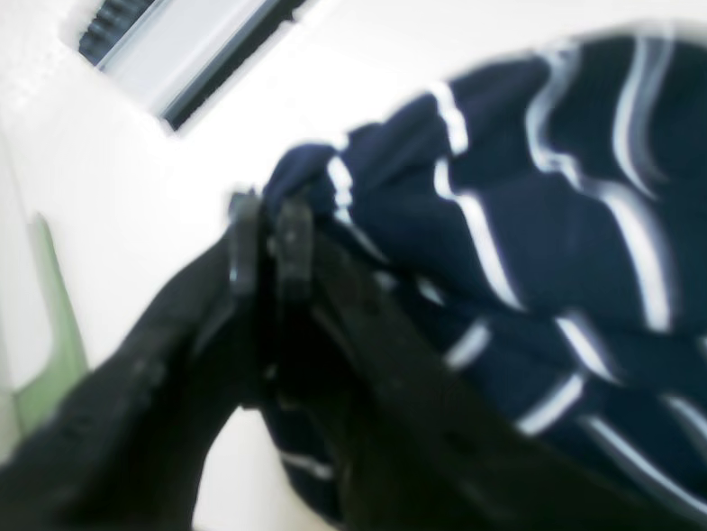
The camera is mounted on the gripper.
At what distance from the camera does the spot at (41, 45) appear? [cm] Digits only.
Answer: 59.9
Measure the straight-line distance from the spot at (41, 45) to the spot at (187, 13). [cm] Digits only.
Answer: 28.3
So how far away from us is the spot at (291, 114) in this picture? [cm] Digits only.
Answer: 38.9
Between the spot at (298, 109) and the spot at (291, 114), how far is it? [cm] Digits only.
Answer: 0.7
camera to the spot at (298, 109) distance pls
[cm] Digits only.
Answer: 38.7
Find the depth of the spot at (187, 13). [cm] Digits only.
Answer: 47.3
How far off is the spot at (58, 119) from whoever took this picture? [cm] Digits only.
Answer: 54.0
